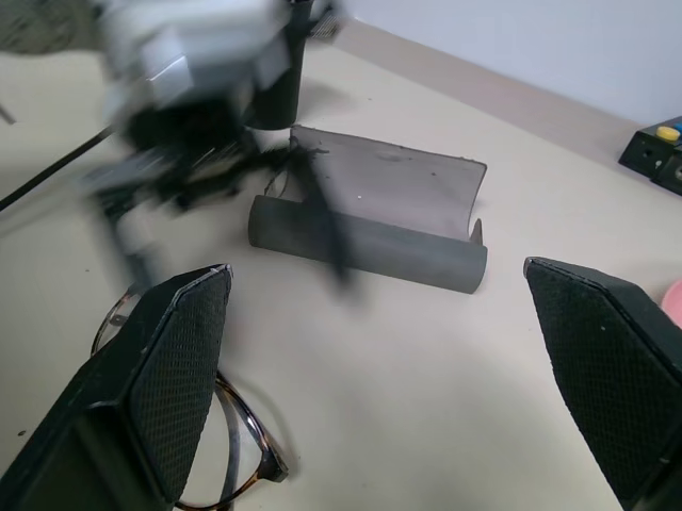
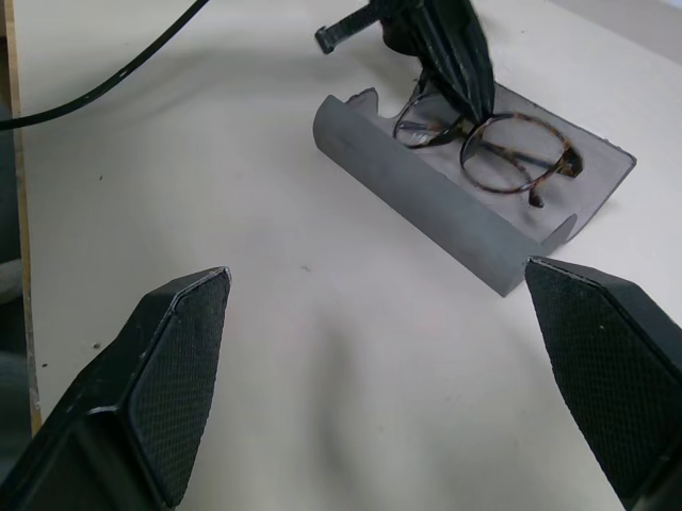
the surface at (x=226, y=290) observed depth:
4.0 inches.
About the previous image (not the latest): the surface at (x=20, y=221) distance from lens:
11.2 inches.
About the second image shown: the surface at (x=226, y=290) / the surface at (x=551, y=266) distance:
2.9 inches.
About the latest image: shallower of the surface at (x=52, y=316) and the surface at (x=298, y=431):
The surface at (x=298, y=431).
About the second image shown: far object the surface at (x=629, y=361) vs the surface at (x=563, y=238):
The surface at (x=563, y=238).
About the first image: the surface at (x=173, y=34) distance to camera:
5.2 inches.
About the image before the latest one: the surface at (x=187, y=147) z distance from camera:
6.4 inches.
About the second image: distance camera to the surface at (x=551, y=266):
3.6 inches.
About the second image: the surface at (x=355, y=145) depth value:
9.6 inches.
